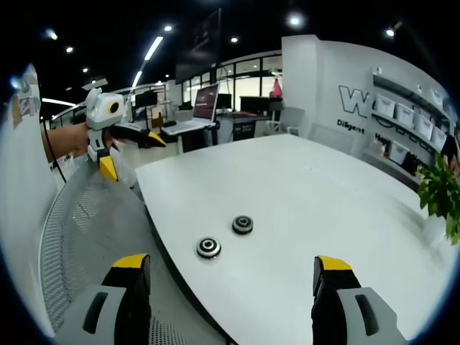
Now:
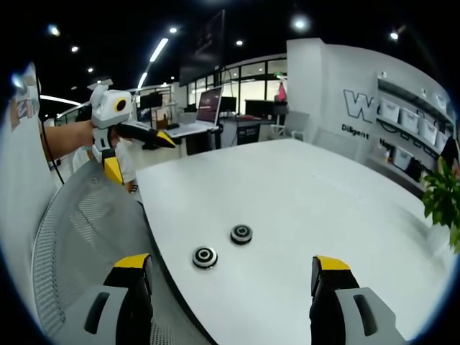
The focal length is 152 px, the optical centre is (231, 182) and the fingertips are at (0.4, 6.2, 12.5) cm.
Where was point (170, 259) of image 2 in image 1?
[175, 250]
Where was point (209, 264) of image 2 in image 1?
[213, 254]
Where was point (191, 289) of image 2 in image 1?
[197, 279]
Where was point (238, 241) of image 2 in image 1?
[240, 231]
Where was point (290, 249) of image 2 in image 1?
[290, 239]
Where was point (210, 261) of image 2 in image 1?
[214, 250]
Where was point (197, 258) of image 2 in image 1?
[201, 248]
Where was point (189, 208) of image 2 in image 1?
[190, 202]
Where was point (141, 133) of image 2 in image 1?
[134, 134]
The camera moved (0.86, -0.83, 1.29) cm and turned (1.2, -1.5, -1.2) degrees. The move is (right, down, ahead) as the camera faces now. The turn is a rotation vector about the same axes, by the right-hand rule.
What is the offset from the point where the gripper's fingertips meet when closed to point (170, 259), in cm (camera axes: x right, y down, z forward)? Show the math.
Same point in image 1: (175, 250)
Lens distortion: too large to triangulate
Estimated depth ~ 23.6 cm
Right of the camera ~ -11.1 cm
Down from the camera ~ 14.0 cm
From the fingertips = (right, down, depth) - fingertips = (-11.1, 14.0, 23.6) - (0.4, 6.2, 12.5) = (-11.5, 7.8, 11.1) cm
Between the fingers? no
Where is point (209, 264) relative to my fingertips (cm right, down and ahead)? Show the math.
Same point in image 1: (213, 254)
Lens distortion: too large to triangulate
Estimated depth ~ 22.1 cm
Right of the camera ~ -3.6 cm
Down from the camera ~ 13.4 cm
From the fingertips = (right, down, depth) - fingertips = (-3.6, 13.4, 22.1) - (0.4, 6.2, 12.5) = (-4.0, 7.2, 9.6) cm
Between the fingers? no
